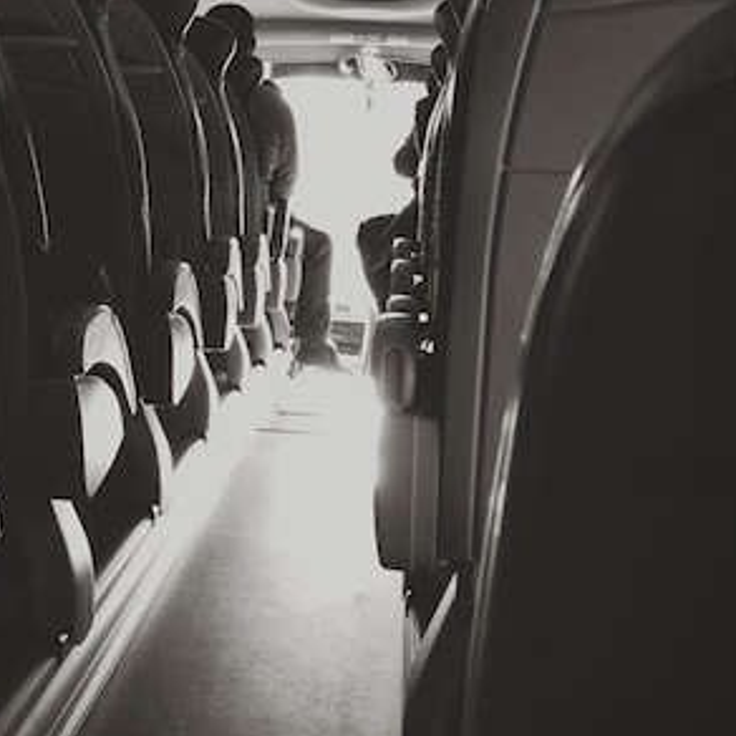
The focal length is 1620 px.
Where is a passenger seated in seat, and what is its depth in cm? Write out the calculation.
Location: (281, 195)
Edges: (240, 8), (328, 366)
Size in the image = sqrt((328 - 240)^2 + (366 - 8)^2) = 369 px
Physical size: about 106.1 cm
Distance = focal length * physical size / size in the image = 1620 * 106.1 / 369 = 465.8 cm
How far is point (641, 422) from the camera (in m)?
0.859
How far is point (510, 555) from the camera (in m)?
0.866
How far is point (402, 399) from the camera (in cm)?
169.8
